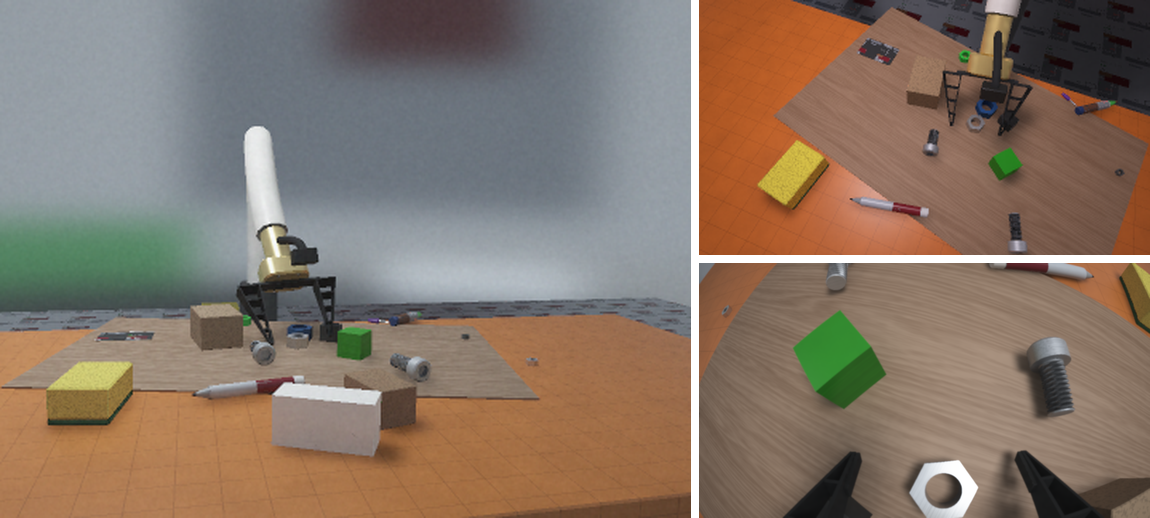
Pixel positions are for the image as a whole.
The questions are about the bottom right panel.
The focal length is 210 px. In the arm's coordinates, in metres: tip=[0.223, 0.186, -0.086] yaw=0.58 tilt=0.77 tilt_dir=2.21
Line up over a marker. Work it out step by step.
Marker: at (1047, 269)
Where the gripper would land if lowered vertically: (939, 458)
Error right in the image: about 0.118 m
Error up in the image: about 0.173 m
Image right, in the arm's axes = (cos(yaw), sin(yaw)) = (cos(0.58), sin(0.58)) = (0.836, 0.548)
Image up, in the arm's axes = (-sin(yaw), cos(yaw)) = (-0.548, 0.836)
Move = error right * image right + error up * image up = 0.118 * (0.836, 0.548) + 0.173 * (-0.548, 0.836) = (0.004, 0.209) m
Target = tip + move = (0.223, 0.186) + (0.004, 0.209) = (0.227, 0.395) m
Length of the move = sqrt(0.004^2 + 0.209^2) = 0.209 m
Lined up to begin with (within 0.02 m)? 0.209 >= 0.02, so no
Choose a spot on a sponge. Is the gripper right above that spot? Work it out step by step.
Sponge: at (1135, 294)
Where the gripper would land if lowered vertically: (939, 458)
Error right in the image: about 0.270 m
Error up in the image: about 0.171 m
Image right, in the arm's axes = (cos(yaw), sin(yaw)) = (cos(0.58), sin(0.58)) = (0.836, 0.548)
Image up, in the arm's axes = (-sin(yaw), cos(yaw)) = (-0.548, 0.836)
Move = error right * image right + error up * image up = 0.270 * (0.836, 0.548) + 0.171 * (-0.548, 0.836) = (0.132, 0.291) m
Target = tip + move = (0.223, 0.186) + (0.132, 0.291) = (0.355, 0.477) m
Length of the move = sqrt(0.132^2 + 0.291^2) = 0.320 m
Lined up (within 0.02 m)? 0.320 >= 0.02, so no
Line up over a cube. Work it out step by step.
Cube: at (839, 360)
Where the gripper would land if lowered vertically: (939, 458)
Error right in the image: about -0.054 m
Error up in the image: about 0.049 m
Image right, in the arm's axes = (cos(yaw), sin(yaw)) = (cos(0.58), sin(0.58)) = (0.836, 0.548)
Image up, in the arm's axes = (-sin(yaw), cos(yaw)) = (-0.548, 0.836)
Move = error right * image right + error up * image up = -0.054 * (0.836, 0.548) + 0.049 * (-0.548, 0.836) = (-0.072, 0.011) m
Target = tip + move = (0.223, 0.186) + (-0.072, 0.011) = (0.151, 0.197) m
Length of the move = sqrt((-0.072)^2 + 0.011^2) = 0.073 m
Lined up to begin with (within 0.02 m)? 0.073 >= 0.02, so no
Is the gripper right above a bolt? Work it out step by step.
Bolt: at (1053, 373)
Where the gripper would land if lowered vertically: (939, 458)
Error right in the image: about 0.074 m
Error up in the image: about 0.049 m
Image right, in the arm's axes = (cos(yaw), sin(yaw)) = (cos(0.58), sin(0.58)) = (0.836, 0.548)
Image up, in the arm's axes = (-sin(yaw), cos(yaw)) = (-0.548, 0.836)
Move = error right * image right + error up * image up = 0.074 * (0.836, 0.548) + 0.049 * (-0.548, 0.836) = (0.035, 0.082) m
Target = tip + move = (0.223, 0.186) + (0.035, 0.082) = (0.258, 0.268) m
Length of the move = sqrt(0.035^2 + 0.082^2) = 0.089 m
Lined up (within 0.02 m)? 0.089 >= 0.02, so no
